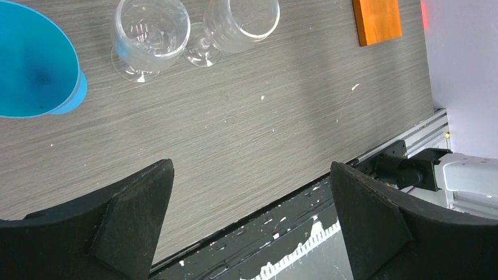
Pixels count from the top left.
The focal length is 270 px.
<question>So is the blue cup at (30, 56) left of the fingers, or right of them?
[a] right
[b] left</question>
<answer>[b]</answer>
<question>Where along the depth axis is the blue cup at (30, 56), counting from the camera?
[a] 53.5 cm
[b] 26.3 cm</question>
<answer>[b]</answer>
